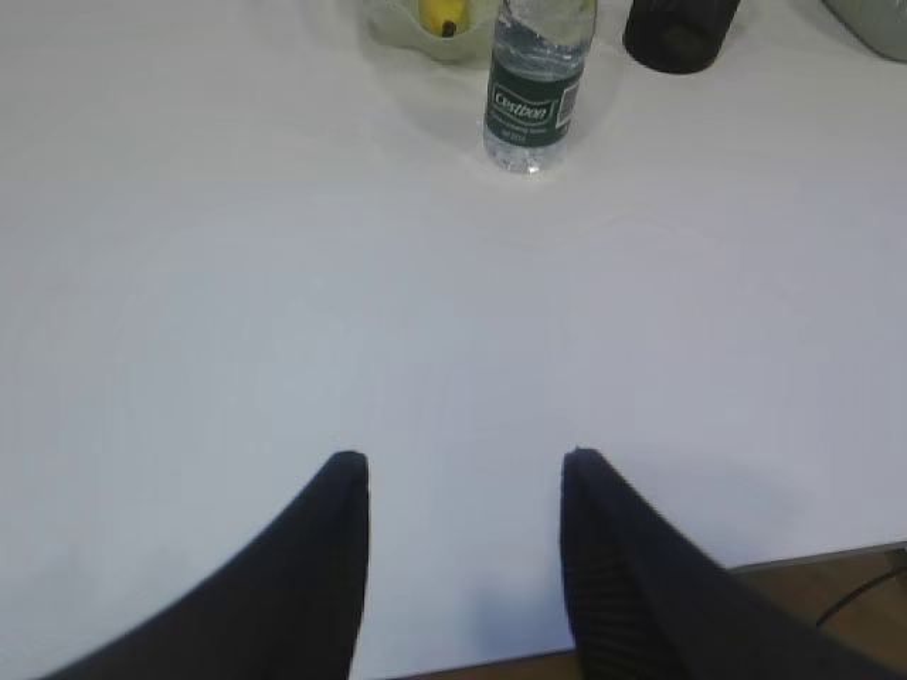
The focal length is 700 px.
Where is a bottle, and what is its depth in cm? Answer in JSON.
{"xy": [543, 36], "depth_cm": 40.8}
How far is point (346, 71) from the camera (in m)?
0.547
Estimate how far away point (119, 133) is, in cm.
49.3
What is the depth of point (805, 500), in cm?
36.4
